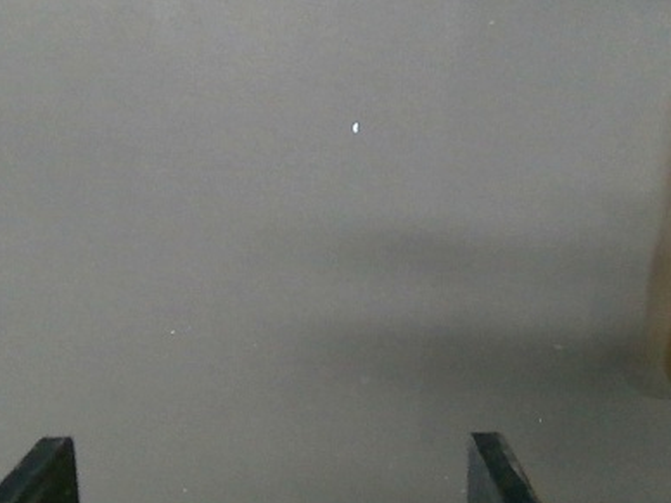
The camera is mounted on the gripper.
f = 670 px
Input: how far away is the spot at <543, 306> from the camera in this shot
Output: 53.5 centimeters.
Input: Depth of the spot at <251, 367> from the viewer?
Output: 55.3 centimeters.
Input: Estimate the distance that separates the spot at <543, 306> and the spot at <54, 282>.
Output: 39.2 centimeters.
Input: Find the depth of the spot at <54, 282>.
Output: 53.6 centimeters.
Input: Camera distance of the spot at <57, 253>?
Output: 52.9 centimeters.
